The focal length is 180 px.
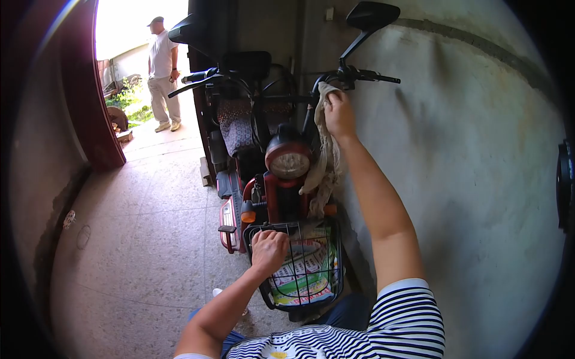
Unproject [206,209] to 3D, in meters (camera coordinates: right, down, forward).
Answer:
(-0.612, 0.171, 1.250)

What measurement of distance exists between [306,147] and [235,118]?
2.410ft

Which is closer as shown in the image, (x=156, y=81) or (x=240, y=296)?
(x=240, y=296)

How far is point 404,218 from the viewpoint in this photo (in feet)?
0.844

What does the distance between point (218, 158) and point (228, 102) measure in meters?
0.398

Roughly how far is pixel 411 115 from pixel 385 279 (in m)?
0.468

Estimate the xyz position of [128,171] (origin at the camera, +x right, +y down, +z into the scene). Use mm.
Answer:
(-1818, -164, 1468)

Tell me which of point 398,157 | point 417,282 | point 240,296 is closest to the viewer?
point 417,282

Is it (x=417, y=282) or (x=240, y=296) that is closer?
(x=417, y=282)

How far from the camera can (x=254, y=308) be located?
822 mm

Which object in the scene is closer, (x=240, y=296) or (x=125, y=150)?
(x=240, y=296)

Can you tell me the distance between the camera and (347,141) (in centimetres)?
32.6

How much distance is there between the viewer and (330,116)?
351mm

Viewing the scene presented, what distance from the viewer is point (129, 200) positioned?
1.226 metres

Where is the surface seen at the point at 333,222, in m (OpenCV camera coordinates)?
(0.132, 0.111, 0.542)

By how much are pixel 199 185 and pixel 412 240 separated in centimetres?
150.3

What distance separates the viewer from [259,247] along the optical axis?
0.412 meters

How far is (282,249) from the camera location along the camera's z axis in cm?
40.7

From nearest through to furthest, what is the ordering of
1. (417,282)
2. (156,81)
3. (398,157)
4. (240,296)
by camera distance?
(417,282) < (240,296) < (398,157) < (156,81)

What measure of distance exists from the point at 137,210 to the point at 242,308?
4.790ft

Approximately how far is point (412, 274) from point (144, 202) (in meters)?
1.783

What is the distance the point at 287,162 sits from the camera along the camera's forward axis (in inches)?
18.35

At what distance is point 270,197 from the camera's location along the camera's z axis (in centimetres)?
51.8
